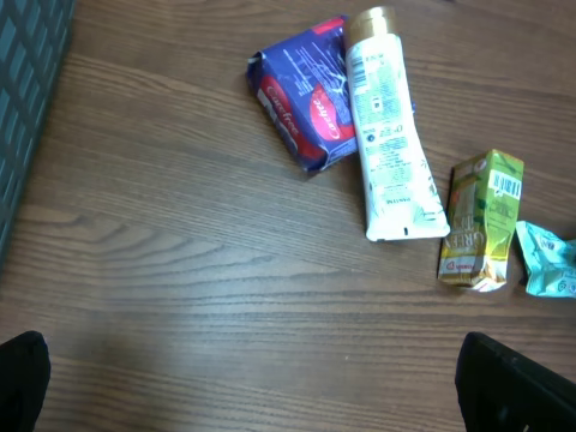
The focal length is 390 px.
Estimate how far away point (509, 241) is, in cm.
37.3
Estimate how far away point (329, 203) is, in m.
0.403
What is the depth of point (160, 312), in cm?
34.9
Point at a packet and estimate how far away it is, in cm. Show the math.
Location: (486, 191)
Edge pixels: (470, 288), (492, 150)
Apparent size = √((492 − 470)² + (288 − 150)²) = 140 px
True size ≈ 13.8 cm
Distance from the camera = focal length × true size / apparent size = 390 × 13.8 / 140 = 38.4 cm
